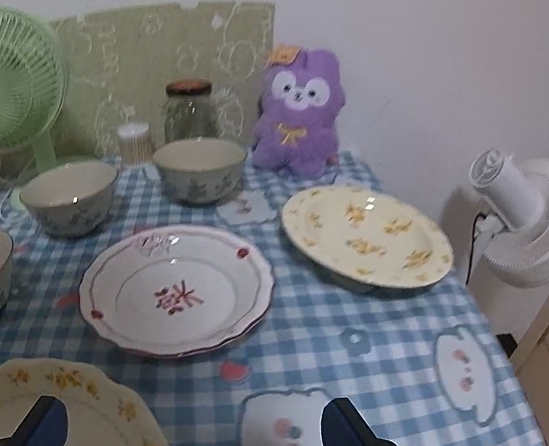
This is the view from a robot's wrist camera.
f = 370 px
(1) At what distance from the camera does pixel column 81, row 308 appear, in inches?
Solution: About 10.7 in.
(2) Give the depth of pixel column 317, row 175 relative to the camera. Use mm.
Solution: About 590 mm.
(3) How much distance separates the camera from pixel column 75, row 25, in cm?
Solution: About 49.8 cm.
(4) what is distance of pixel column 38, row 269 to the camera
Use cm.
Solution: About 35.9 cm.
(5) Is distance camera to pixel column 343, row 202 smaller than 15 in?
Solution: Nope.
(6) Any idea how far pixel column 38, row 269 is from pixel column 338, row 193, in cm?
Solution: About 38.6 cm.
